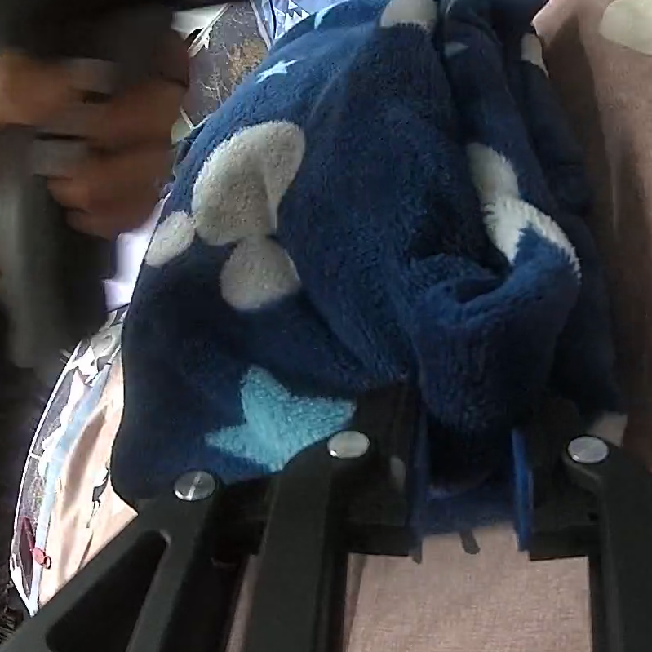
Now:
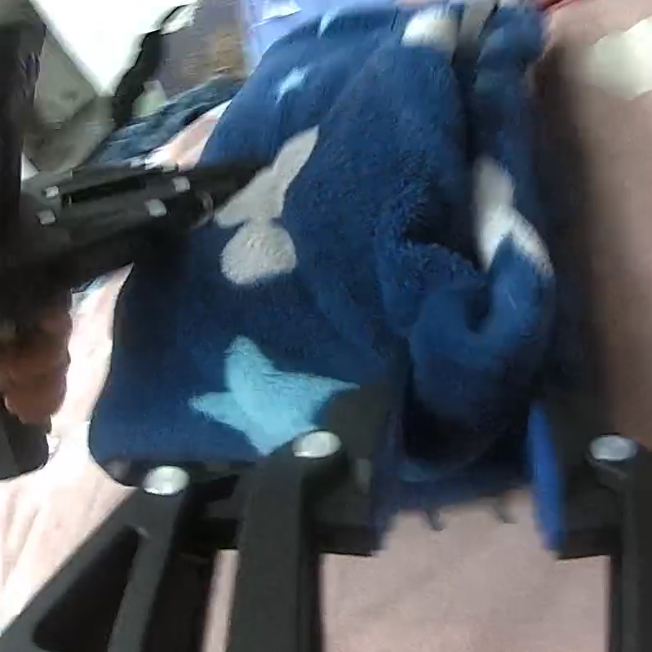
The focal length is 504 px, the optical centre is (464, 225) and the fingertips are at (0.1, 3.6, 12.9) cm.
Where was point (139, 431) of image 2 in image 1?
[157, 467]
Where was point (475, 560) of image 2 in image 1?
[511, 584]
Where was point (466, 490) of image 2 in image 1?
[497, 510]
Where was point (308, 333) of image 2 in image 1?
[323, 357]
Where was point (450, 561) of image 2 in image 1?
[486, 586]
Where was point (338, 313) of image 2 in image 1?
[353, 336]
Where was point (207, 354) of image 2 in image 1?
[219, 386]
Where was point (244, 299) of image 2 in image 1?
[250, 325]
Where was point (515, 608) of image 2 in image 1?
[554, 637]
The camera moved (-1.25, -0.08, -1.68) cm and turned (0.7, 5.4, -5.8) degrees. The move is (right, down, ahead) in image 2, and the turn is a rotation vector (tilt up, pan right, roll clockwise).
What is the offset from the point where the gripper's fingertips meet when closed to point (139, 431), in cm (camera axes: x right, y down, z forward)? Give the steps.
Match in image 1: (157, 467)
Lens distortion: too large to triangulate
Depth by eye ≈ 14.1 cm
Right of the camera ≈ -11.6 cm
Down from the camera ≈ 7.3 cm
Offset = (right, down, depth) − fingertips = (-11.6, 7.3, 14.1) − (0.1, 3.6, 12.9) = (-11.7, 3.7, 1.2) cm
Between the fingers? no
